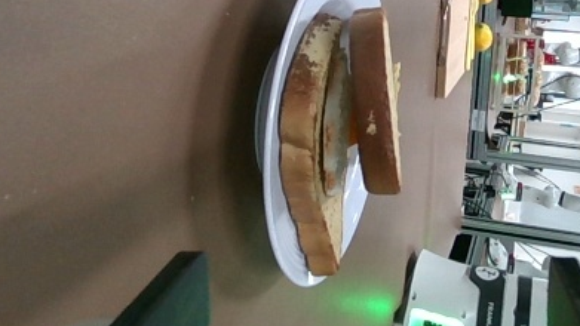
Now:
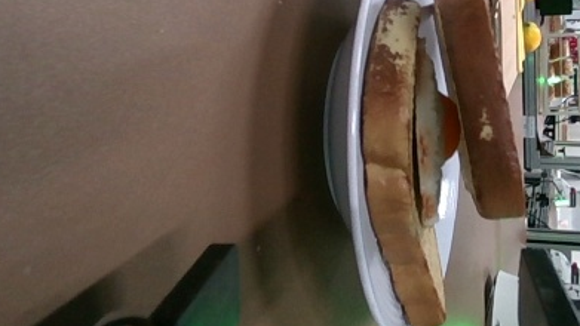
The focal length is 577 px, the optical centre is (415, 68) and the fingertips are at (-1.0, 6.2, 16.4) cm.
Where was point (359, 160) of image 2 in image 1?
[275, 140]
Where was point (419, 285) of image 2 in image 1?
[318, 240]
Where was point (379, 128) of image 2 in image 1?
[292, 117]
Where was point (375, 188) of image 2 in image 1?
[286, 162]
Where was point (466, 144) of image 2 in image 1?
[357, 136]
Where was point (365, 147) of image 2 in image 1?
[281, 131]
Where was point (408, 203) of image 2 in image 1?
[311, 176]
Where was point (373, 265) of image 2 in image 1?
[280, 220]
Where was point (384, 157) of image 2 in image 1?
[295, 140]
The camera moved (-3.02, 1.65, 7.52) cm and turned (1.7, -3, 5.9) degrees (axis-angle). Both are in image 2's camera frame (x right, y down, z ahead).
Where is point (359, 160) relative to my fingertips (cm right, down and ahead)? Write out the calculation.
In image 1: (275, 140)
Lens distortion: small
With the camera's turn undone = (275, 140) rotated by (-1.7, 3, -5.9) degrees = (315, 169)
Shift in x = 315 - 359 = -44 px
Pixels from centre = 315 - 415 = -100 px
Depth = (focal length × move right - pixels from centre × move ahead) / shift = (577 × (-3.02) - (-100) × 7.52) / (-44) = (-1742.54 - (-752)) / (-44) = -990.54 / (-44) = 22.5 cm
Right of the camera = (x - centre x) × depth / focal length = (359 - 415) × 22.5 / 577 = -2.2 cm
Down from the camera = (y - centre y) × depth / focal length = (160 - 68) × 22.5 / 577 = 3.6 cm
From the fingertips = (right, down, depth) - fingertips = (-2.2, 3.6, 22.5) - (-1.0, 6.2, 16.4) = (-1.2, -2.6, 6.1) cm
If I closed now, would that point be between the fingertips? no
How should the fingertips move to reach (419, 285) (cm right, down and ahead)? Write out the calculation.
In image 1: (318, 240)
Lens distortion: small
With the camera's turn undone = (318, 240) rotated by (-1.7, 3, -5.9) degrees = (367, 265)
Shift in x = 367 - 419 = -52 px
Pixels from centre = 367 - 415 = -48 px
Depth = (focal length × move right - pixels from centre × move ahead) / shift = (577 × (-3.02) - (-48) × 7.52) / (-52) = (-1742.54 - (-360.96)) / (-52) = -1381.58 / (-52) = 26.6 cm
Right of the camera = (x - centre x) × depth / focal length = (419 - 415) × 26.6 / 577 = 0.2 cm
Down from the camera = (y - centre y) × depth / focal length = (285 - 68) × 26.6 / 577 = 10.0 cm
From the fingertips = (right, down, depth) - fingertips = (0.2, 10.0, 26.6) - (-1.0, 6.2, 16.4) = (1.2, 3.8, 10.2) cm
If I closed now, would that point be between the fingertips? no
